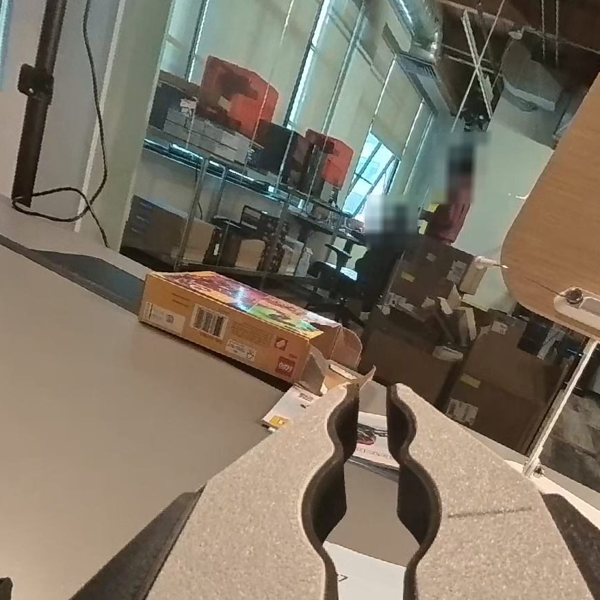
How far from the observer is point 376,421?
1.532 feet

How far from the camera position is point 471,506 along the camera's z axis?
84 mm

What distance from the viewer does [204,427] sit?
14.27 inches

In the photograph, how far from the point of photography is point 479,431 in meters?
2.729
